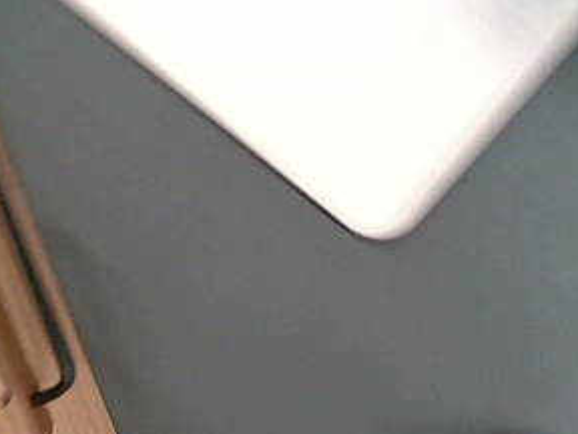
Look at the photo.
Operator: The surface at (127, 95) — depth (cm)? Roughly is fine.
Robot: That's 59 centimetres.
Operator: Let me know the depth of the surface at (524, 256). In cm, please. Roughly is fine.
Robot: 59 centimetres from the camera.
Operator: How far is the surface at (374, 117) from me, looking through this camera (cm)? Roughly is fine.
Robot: Roughly 59 centimetres from the viewpoint.
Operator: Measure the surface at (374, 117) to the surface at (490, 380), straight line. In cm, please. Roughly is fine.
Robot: It's about 22 centimetres.
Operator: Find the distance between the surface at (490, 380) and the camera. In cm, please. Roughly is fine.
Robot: Somewhere near 59 centimetres.
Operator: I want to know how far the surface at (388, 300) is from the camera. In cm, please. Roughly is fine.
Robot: Roughly 59 centimetres from the viewpoint.
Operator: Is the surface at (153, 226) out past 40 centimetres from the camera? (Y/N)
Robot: Y
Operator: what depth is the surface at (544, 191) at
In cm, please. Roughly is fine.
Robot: That's 59 centimetres.
